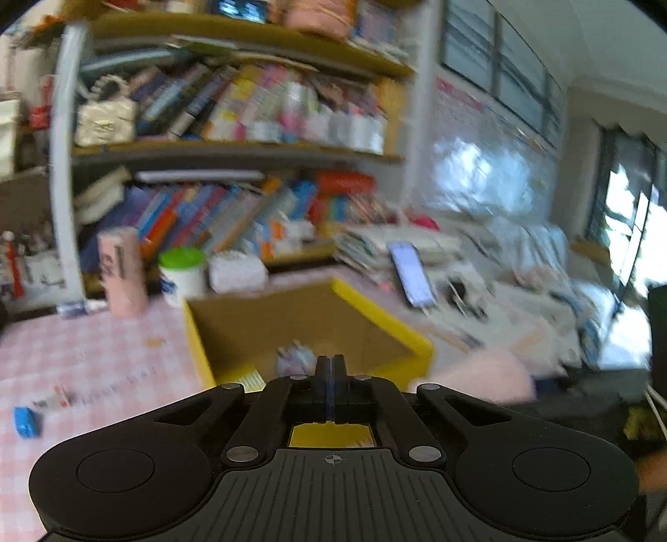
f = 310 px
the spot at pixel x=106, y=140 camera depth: 44.0 cm.
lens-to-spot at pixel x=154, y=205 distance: 62.3 cm.
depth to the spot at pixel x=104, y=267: 47.3 cm.
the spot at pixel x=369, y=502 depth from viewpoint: 4.7 cm.
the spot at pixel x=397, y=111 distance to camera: 87.3 cm.
